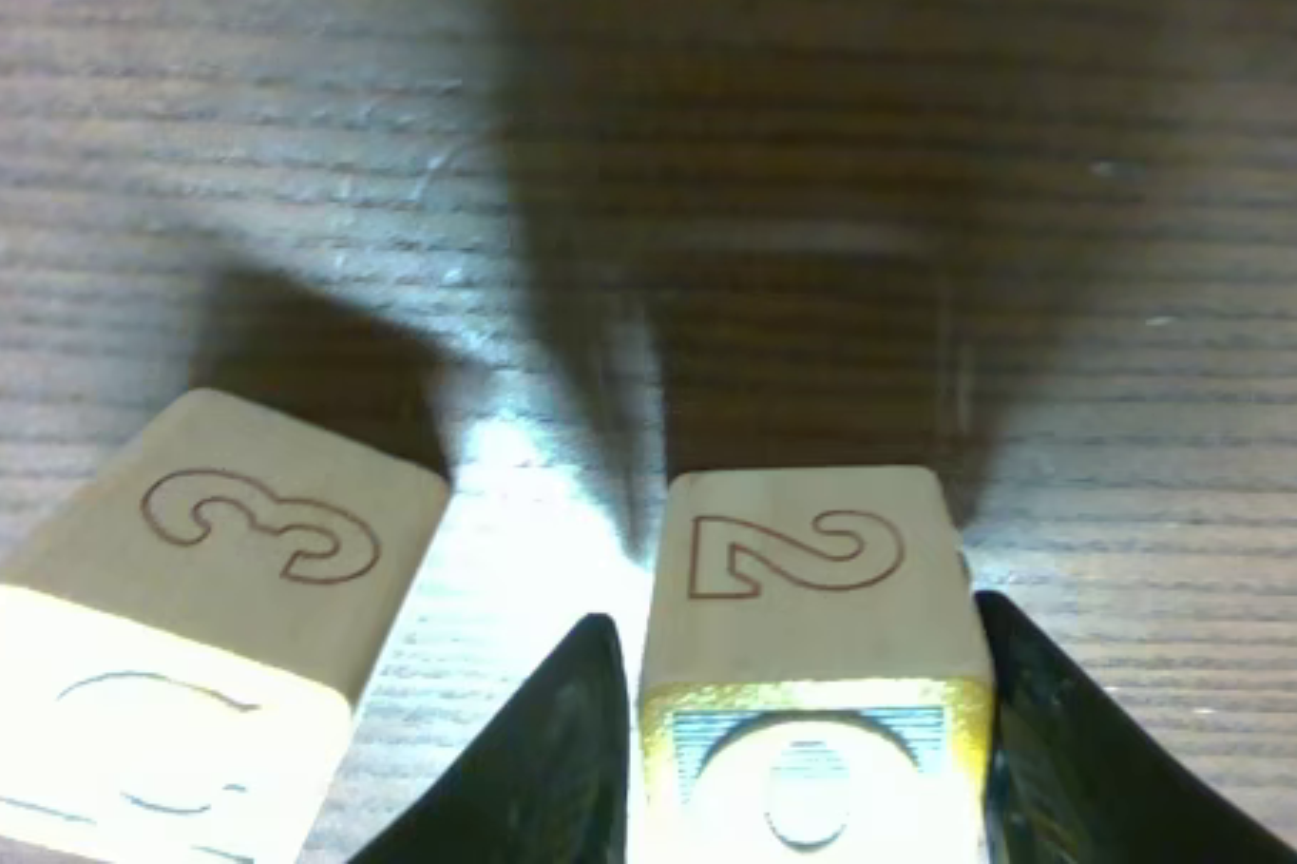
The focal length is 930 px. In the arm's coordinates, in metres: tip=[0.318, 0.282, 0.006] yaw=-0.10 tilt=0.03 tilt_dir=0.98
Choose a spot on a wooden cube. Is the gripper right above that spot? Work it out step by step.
Wooden cube: pixel (175, 625)
Going straight down, the gripper lands at: (769, 685)
Error right in the image ≈ -0.047 m
Error up in the image ≈ 0.020 m
Image right, in the arm's axes = (cos(yaw), sin(yaw)) = (cos(-0.10), sin(-0.10)) = (0.995, -0.100)
Image up, in the arm's axes = (-sin(yaw), cos(yaw)) = (0.100, 0.995)
Move = error right * image right + error up * image up = -0.047 * (0.995, -0.100) + 0.020 * (0.100, 0.995) = (-0.045, 0.025) m
Goal = tip + move = (0.318, 0.282) + (-0.045, 0.025) = (0.273, 0.307) m
Length of the move = sqrt((-0.045)^2 + 0.025^2) = 0.051 m
Lined up (within 0.02 m)? 0.051 >= 0.02, so no
